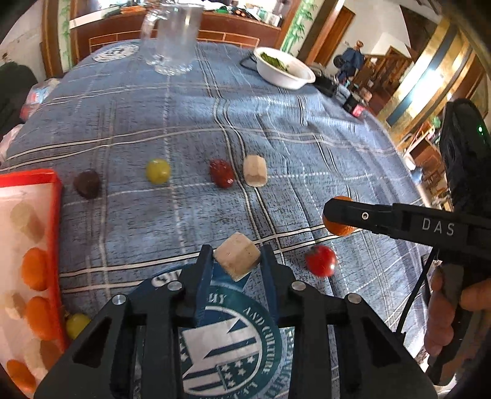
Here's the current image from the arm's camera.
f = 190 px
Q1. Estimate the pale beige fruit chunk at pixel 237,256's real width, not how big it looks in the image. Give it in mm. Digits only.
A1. 24

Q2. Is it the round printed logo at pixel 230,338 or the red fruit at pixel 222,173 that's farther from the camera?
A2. red fruit

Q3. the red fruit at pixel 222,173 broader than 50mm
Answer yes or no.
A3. No

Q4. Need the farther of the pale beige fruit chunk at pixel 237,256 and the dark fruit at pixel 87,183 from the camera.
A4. dark fruit

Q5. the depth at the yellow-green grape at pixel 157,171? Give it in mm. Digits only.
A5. 161

